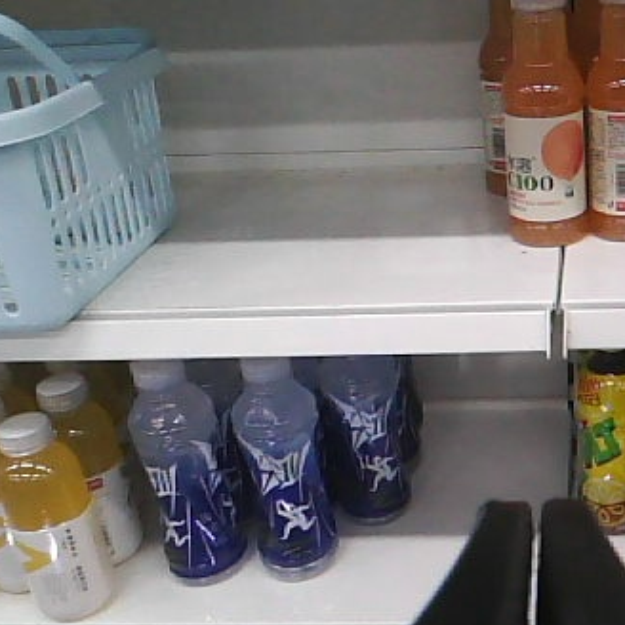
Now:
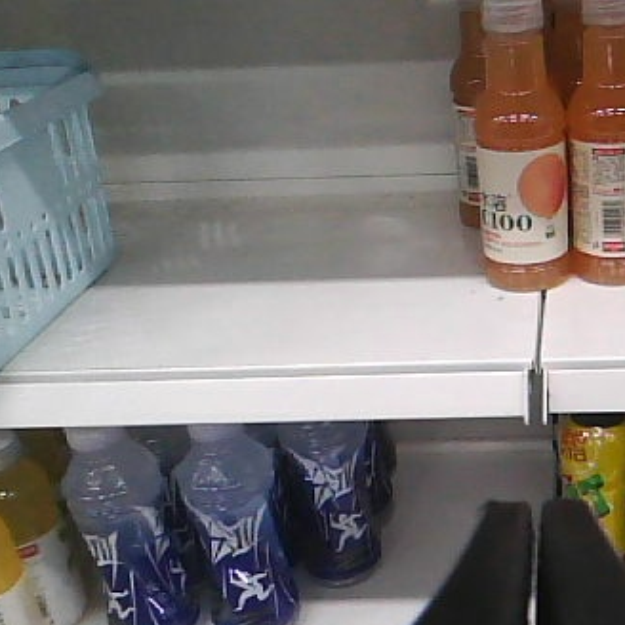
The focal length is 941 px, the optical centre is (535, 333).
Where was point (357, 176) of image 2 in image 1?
[390, 149]
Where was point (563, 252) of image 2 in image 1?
[581, 211]
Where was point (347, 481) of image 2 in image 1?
[382, 425]
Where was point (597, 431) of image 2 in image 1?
[610, 379]
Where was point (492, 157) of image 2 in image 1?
[518, 123]
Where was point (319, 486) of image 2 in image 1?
[356, 430]
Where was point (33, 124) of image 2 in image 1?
[110, 93]
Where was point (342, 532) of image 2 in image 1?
[376, 473]
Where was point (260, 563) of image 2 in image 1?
[304, 495]
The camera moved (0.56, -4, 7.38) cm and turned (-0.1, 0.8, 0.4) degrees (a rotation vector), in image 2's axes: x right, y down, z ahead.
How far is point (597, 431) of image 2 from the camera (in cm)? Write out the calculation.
In image 1: (610, 379)
Lens distortion: small
Without the rotation = (610, 379) rotated by (0.1, -0.8, -0.4) degrees = (597, 377)
Parallax in y = 377 - 431 = -54 px
Pixels from centre = 377 - 333 = 44 px
Depth = (focal length × move down - pixels from centre × move ahead) / parallax = (941 × (-4) - 44 × 7.38) / (-54) = (-3764 - 324.72) / (-54) = -4088.72 / (-54) = 75.7 cm
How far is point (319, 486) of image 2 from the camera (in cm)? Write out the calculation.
In image 1: (356, 430)
Lens distortion: small
Without the rotation = (356, 430) rotated by (0.1, -0.8, -0.4) degrees = (343, 430)
Parallax in y = 430 - 486 = -56 px
Pixels from centre = 430 - 333 = 97 px
Depth = (focal length × move down - pixels from centre × move ahead) / parallax = (941 × (-4) - 97 × 7.38) / (-56) = (-3764 - 715.86) / (-56) = -4479.86 / (-56) = 80.0 cm
